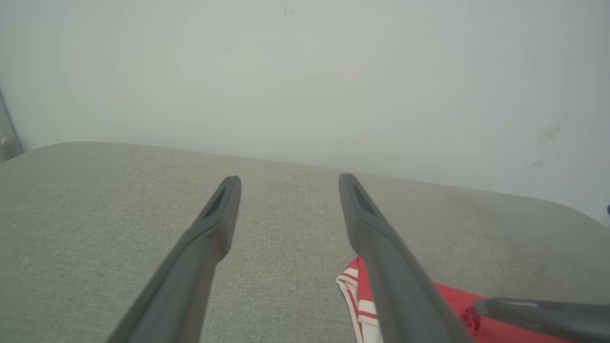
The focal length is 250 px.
Operator: Depth difference? point (552, 164) vs. point (121, 241). In inches, please. No need to be exact.
Robot: 18
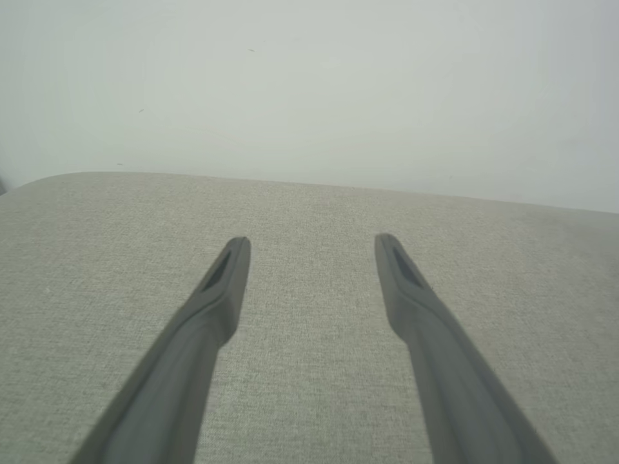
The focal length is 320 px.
Operator: Depth difference? point (528, 140) vs. point (445, 365). In inches, please. No need to be exact.
Robot: 21
